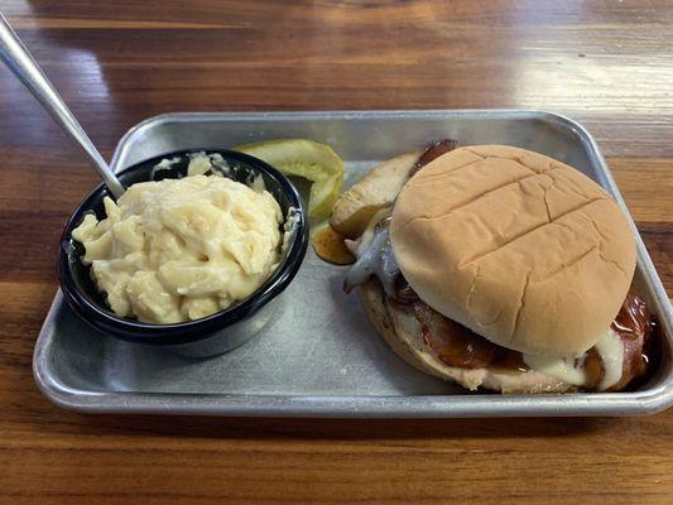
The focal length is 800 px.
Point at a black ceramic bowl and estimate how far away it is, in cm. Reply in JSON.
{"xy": [210, 326], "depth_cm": 30.9}
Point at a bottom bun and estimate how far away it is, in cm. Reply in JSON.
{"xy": [428, 362], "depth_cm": 32.2}
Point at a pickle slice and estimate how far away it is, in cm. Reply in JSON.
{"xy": [304, 167], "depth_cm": 40.6}
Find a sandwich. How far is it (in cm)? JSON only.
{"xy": [498, 269], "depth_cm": 30.1}
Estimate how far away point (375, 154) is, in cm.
42.8
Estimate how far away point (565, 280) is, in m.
0.298
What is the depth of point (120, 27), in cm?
55.1
